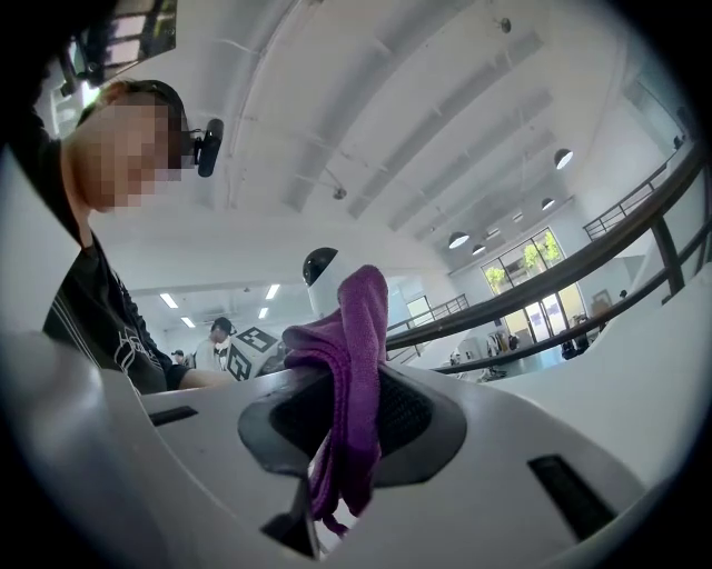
Input: Judge whether point (381, 241) lies more than 10 feet away from the camera.
Output: yes
Input: In terms of distance from the camera, does point (350, 248) exceed point (283, 158)?
Output: yes
Input: Which is nearest the camera out of point (226, 281) and point (487, 256)?
Output: point (226, 281)
Input: Camera-to-point (277, 208) range? Round it.
Output: 10 feet
Input: Camera distance of point (395, 245)? Round it.
Output: 17 feet
Input: Roughly how far is point (283, 158) from point (226, 281) in the actual scene? Round it.
Output: 7 feet
